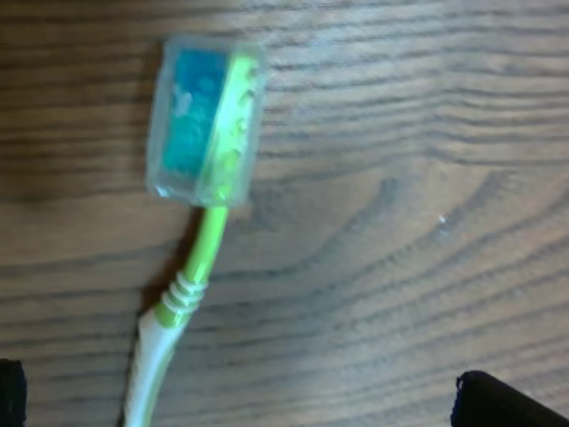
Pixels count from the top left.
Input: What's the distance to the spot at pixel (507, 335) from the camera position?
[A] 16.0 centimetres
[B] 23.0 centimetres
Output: A
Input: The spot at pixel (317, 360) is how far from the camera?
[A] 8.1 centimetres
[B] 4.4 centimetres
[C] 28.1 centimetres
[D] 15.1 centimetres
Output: D
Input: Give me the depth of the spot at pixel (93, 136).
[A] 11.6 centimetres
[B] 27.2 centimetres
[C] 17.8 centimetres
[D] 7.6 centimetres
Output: A
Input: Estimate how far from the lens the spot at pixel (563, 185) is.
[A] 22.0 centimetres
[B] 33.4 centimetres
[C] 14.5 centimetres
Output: C
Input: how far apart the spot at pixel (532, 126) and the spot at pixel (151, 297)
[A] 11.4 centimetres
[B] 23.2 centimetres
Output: A
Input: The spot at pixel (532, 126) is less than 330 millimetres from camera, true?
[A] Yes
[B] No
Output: A
